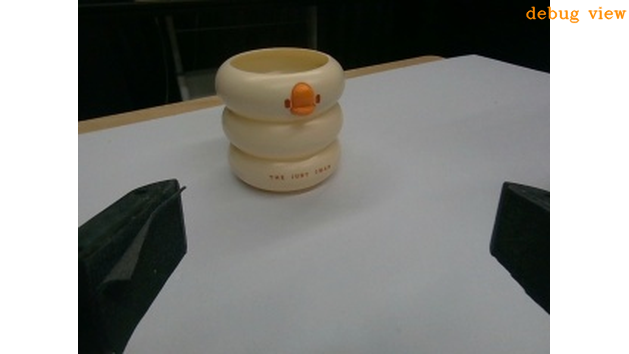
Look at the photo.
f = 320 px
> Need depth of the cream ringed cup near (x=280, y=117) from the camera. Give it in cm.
22.6
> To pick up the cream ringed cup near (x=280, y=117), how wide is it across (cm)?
9.7
